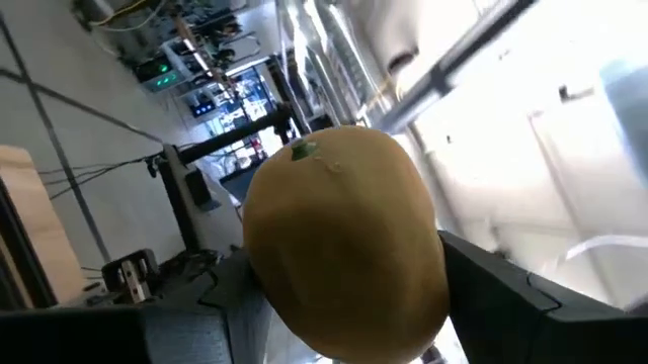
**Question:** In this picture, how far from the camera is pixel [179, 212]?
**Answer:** 0.98 metres

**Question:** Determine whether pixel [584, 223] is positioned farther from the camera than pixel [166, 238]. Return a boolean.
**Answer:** false

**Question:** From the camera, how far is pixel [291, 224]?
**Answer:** 0.08 metres

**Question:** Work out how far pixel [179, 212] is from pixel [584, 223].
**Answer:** 2.65 metres

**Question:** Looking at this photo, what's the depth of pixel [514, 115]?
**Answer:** 2.51 metres

